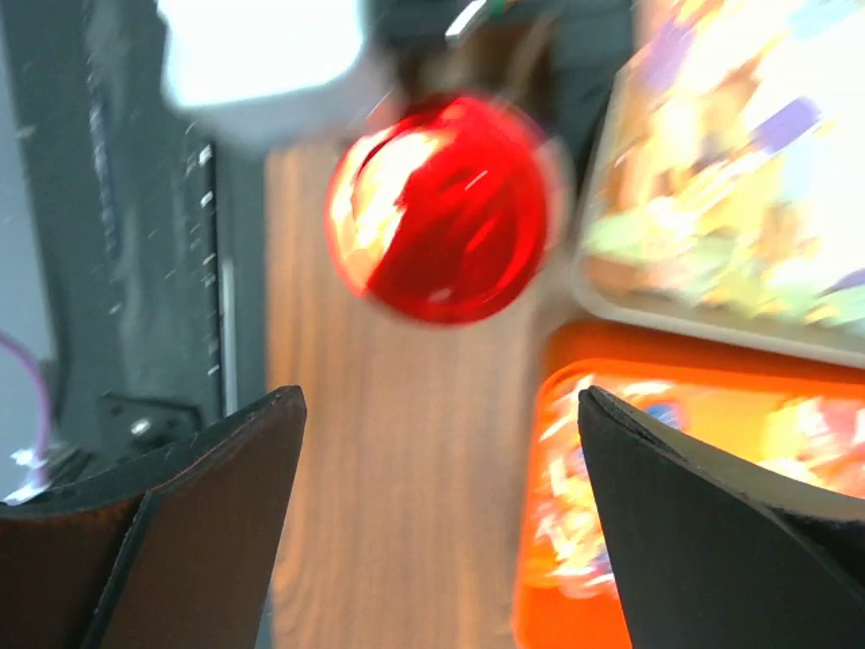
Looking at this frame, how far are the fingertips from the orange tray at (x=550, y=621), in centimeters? Approx. 24.3 cm.
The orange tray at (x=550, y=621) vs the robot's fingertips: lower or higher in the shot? Lower.
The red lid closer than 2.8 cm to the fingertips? No.
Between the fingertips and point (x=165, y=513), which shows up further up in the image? The fingertips.
